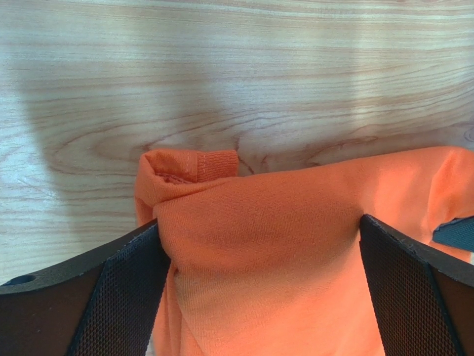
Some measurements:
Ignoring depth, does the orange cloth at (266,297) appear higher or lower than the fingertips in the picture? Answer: lower
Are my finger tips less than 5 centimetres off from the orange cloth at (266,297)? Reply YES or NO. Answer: YES
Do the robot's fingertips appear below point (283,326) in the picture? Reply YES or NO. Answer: NO
